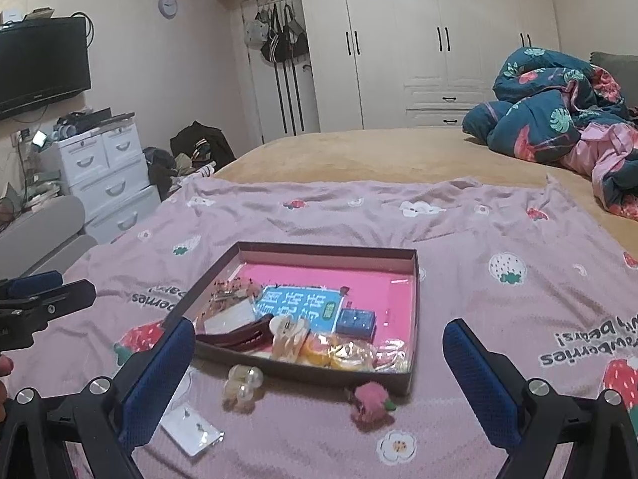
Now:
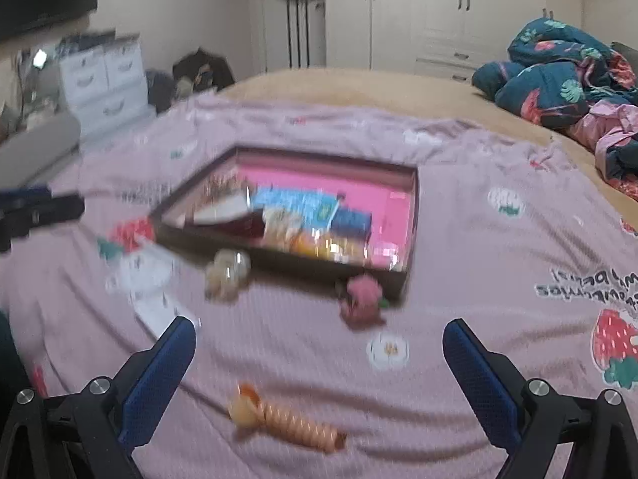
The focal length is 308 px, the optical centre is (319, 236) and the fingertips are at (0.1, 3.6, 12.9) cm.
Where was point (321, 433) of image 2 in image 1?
out of view
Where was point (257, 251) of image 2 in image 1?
[269, 363]
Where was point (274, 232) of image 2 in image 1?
[282, 343]
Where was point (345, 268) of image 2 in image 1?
[352, 375]
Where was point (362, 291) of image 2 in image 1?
[369, 398]
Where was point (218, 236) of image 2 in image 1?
[230, 350]
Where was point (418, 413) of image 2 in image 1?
out of view
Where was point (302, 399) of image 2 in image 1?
out of view
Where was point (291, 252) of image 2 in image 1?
[300, 362]
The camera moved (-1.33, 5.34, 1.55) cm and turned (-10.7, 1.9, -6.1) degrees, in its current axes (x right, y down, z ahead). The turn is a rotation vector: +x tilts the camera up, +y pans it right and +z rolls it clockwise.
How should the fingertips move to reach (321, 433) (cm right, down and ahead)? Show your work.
Match in image 1: out of view, so can't triangulate
Depth by eye: about 16.7 cm
Right of the camera: about 0.1 cm
Down from the camera: about 12.5 cm
From the fingertips = (right, down, depth) - fingertips = (0.1, 12.5, 16.7) - (0.1, 3.6, 12.9) = (0.0, 8.9, 3.8) cm
Between the fingers? no
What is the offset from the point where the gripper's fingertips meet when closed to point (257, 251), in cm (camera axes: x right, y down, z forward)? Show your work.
Match in image 1: (269, 363)
Lens distortion: too large to triangulate
Depth by eye: about 29.2 cm
Right of the camera = (x - centre x) * depth / focal length = (257 - 319) * 29.2 / 308 = -5.9 cm
Down from the camera = (y - centre y) * depth / focal length = (251 - 236) * 29.2 / 308 = 1.4 cm
From the fingertips = (right, down, depth) - fingertips = (-5.9, 1.4, 29.2) - (0.1, 3.6, 12.9) = (-6.0, -2.2, 16.3) cm
Between the fingers? no
